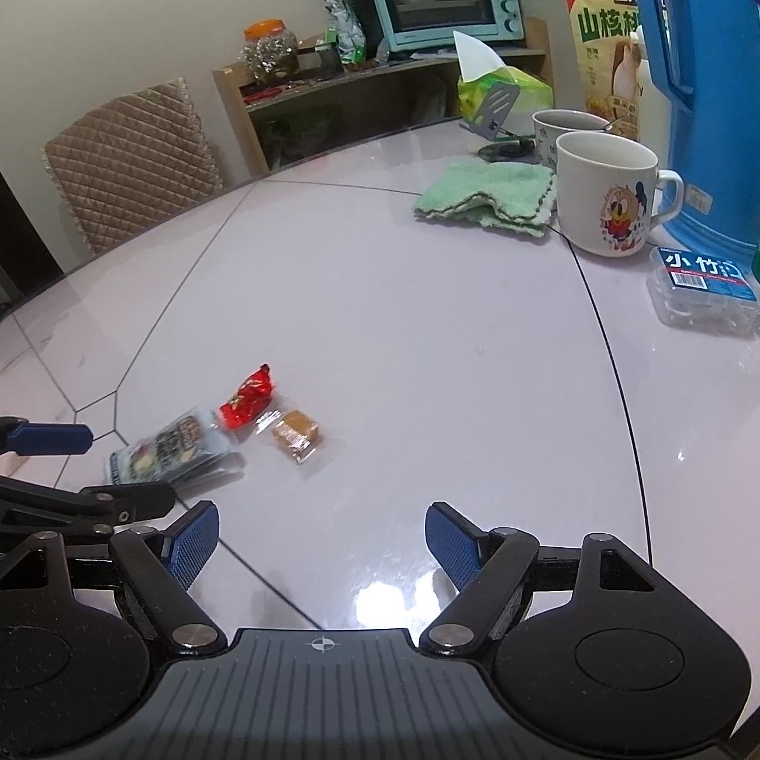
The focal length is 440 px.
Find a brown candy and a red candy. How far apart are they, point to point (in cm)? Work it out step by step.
Brown candy: at (294, 436), depth ≈ 24.0 cm
Red candy: at (248, 401), depth ≈ 26.4 cm
Offset across the image ≈ 3.6 cm
Depth offset = 26.4 − 24.0 = 2.4 cm
Distance = √(offset across the image² + depth offset²) = √(3.6² + 2.4²) = 4.3 cm
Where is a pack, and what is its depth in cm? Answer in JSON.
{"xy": [183, 448], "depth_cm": 24.2}
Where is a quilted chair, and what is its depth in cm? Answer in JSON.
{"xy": [131, 164], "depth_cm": 95.0}
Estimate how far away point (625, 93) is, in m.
0.326
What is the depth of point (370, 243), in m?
0.371
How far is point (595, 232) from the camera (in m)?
0.265
